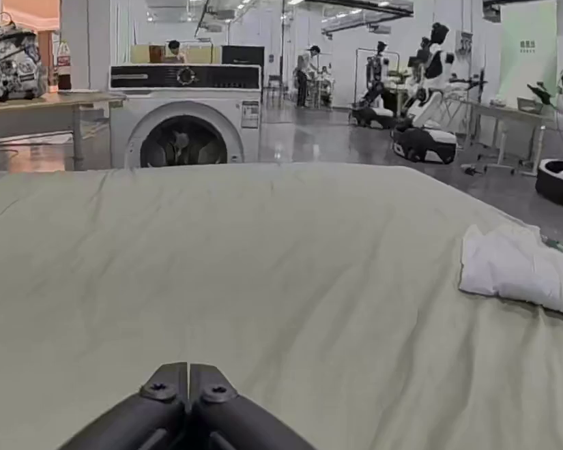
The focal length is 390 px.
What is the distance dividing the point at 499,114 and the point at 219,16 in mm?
5616

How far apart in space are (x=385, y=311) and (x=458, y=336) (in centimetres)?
8.9

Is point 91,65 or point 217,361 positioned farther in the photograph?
point 91,65

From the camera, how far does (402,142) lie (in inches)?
167.59

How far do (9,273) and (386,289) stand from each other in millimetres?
478

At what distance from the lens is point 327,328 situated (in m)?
0.397

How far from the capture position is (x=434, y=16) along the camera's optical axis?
5.705 m

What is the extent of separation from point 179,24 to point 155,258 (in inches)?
312.33

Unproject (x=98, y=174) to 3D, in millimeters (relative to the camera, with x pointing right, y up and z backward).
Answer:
(-427, 117, -834)

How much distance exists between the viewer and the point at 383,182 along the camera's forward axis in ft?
3.110

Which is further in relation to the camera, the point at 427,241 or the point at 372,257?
the point at 427,241

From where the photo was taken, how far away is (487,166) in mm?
4223

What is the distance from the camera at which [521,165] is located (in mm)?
4609

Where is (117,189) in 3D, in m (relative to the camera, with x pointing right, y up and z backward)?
(-0.332, 0.072, -0.739)

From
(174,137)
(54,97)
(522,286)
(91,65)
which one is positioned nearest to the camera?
(522,286)

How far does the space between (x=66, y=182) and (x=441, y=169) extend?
3.963 metres

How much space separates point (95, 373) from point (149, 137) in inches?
50.16

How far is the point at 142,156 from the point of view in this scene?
1.456 meters

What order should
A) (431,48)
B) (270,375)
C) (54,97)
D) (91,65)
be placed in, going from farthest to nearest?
1. (91,65)
2. (431,48)
3. (54,97)
4. (270,375)

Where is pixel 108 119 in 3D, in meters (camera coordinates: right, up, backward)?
(-0.654, 0.406, -1.341)

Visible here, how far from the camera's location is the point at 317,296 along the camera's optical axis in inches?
17.85

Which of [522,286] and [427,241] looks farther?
[427,241]

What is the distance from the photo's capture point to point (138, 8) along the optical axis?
6679 mm
